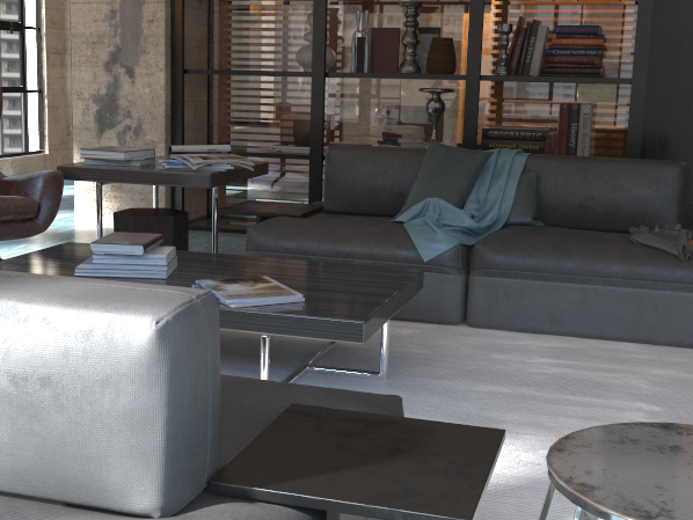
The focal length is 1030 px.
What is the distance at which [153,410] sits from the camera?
147cm

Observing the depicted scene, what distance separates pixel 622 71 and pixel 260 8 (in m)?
2.41

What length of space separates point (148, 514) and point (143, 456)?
91 millimetres

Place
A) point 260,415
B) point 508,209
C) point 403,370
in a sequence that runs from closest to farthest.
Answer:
point 260,415 < point 403,370 < point 508,209

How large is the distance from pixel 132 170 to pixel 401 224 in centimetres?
129

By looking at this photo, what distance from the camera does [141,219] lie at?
4.83 m

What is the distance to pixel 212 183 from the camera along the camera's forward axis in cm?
470

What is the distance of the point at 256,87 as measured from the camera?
708cm

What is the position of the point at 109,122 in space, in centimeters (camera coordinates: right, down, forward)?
(-155, -90, 665)

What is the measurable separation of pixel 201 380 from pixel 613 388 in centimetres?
227

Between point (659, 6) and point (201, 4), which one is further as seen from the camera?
point (201, 4)

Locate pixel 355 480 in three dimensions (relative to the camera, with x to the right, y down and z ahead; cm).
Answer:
(1, 35, 162)

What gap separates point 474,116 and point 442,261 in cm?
204

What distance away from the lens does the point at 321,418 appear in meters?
1.91

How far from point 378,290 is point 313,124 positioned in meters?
3.09

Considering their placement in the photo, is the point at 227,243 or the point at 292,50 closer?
the point at 227,243

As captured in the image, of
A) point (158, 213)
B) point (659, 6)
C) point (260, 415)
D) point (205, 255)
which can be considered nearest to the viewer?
point (260, 415)

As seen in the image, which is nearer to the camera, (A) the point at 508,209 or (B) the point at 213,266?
(B) the point at 213,266

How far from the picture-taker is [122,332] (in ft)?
4.81

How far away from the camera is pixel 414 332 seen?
165 inches

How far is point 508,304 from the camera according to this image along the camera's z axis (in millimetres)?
4226

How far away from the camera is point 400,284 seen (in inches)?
140

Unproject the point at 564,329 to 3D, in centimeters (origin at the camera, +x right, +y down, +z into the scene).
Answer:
(88, 28, 418)
